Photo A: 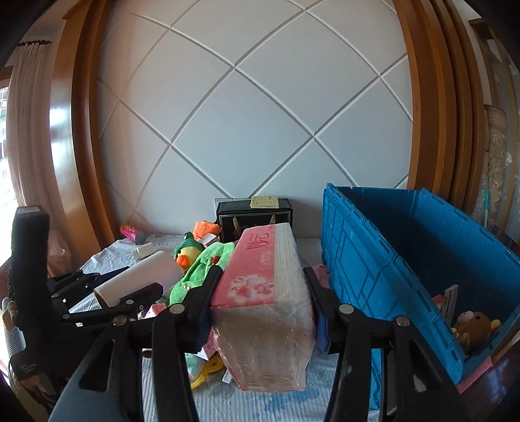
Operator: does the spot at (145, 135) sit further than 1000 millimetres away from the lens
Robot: No.
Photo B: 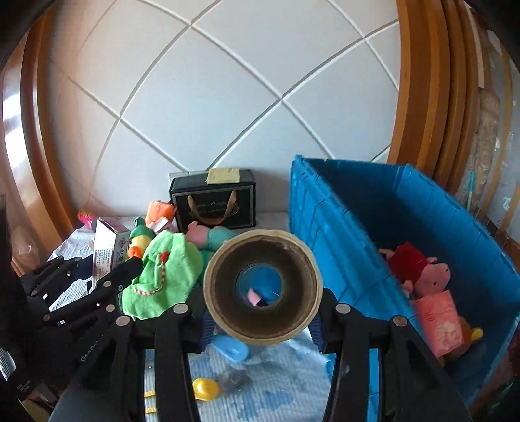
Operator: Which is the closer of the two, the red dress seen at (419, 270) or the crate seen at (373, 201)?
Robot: The red dress.
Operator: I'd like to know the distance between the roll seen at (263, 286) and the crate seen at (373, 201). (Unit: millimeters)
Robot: ~450 millimetres.
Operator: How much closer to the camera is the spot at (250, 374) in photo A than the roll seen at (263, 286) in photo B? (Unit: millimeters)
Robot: 371 millimetres.
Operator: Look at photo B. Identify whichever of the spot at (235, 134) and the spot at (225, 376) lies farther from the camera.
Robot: The spot at (235, 134).
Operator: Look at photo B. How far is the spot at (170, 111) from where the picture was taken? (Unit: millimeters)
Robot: ~601 millimetres.
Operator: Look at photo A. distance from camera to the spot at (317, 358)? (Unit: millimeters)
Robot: ~389 millimetres.
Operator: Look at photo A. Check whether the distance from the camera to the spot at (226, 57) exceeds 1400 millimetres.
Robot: No.
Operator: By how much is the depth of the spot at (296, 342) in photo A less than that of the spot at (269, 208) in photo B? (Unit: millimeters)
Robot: 773 millimetres.
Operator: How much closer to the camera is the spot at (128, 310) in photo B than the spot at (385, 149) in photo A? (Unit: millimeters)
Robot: 348 millimetres.
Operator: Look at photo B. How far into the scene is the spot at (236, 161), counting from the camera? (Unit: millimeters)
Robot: ~731 millimetres.
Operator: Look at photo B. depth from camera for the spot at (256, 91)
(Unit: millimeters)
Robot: ~583 millimetres.
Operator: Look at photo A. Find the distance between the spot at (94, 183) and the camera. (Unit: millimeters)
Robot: ~775 millimetres.
